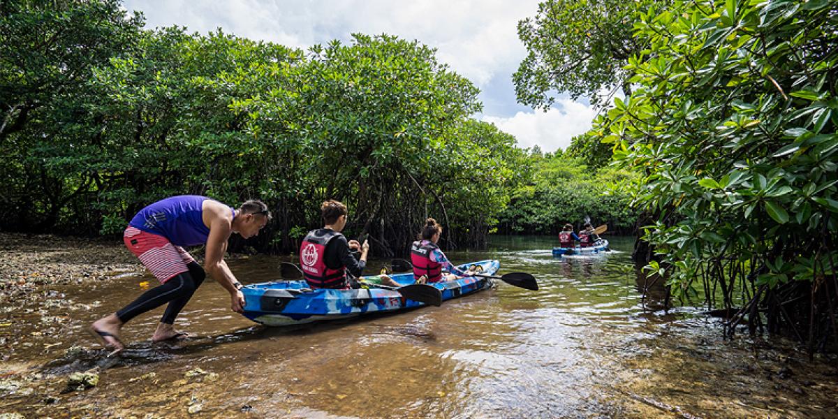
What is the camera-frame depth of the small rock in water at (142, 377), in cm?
268.6
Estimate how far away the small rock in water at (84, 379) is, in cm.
245.7
